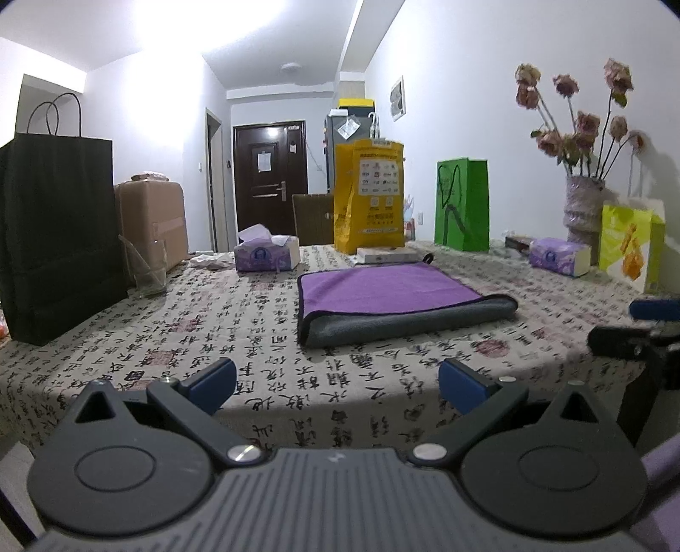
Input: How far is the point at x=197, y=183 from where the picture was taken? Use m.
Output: 3.074 m.
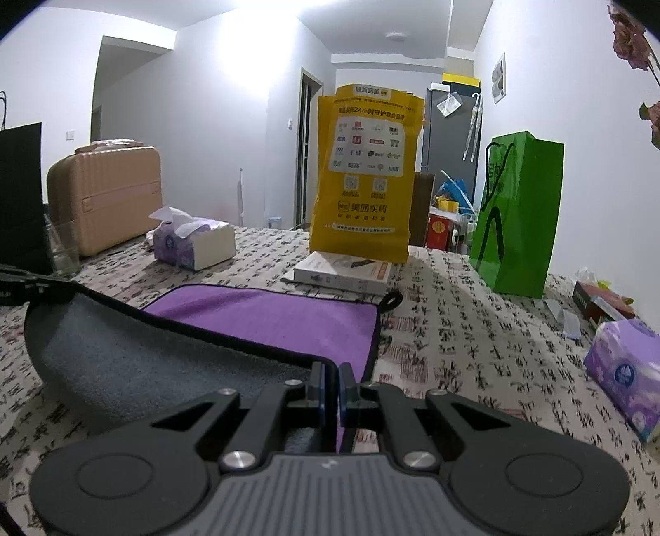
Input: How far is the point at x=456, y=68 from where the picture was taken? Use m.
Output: 2.569 m.
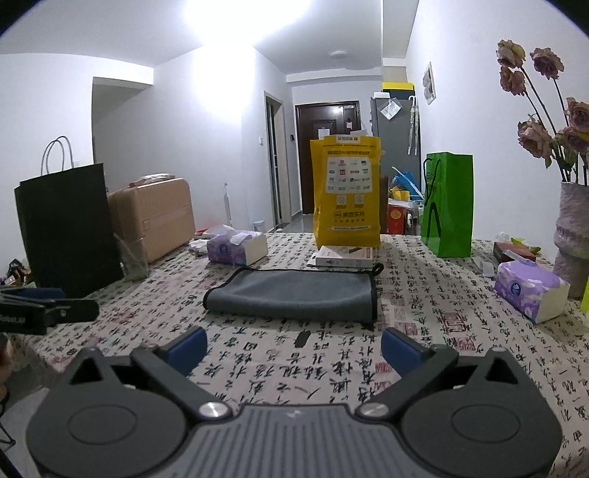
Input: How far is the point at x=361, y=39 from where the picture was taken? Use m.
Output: 2.543 m.
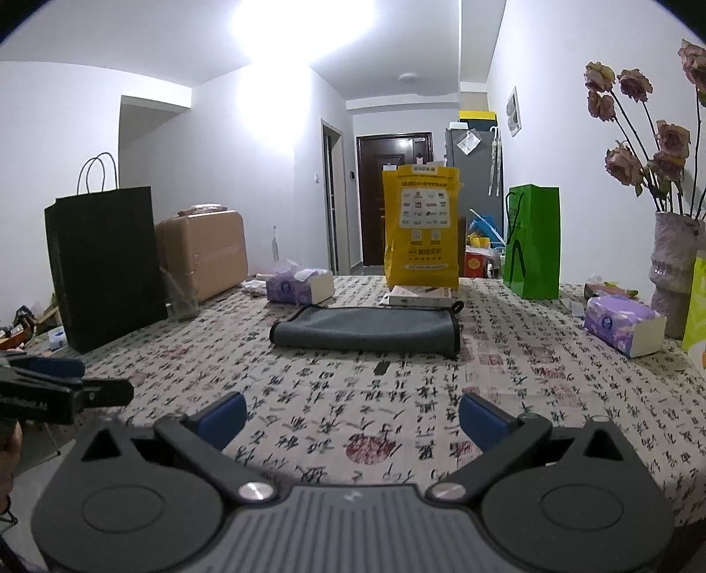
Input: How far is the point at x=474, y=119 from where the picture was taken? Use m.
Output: 2.762 m.
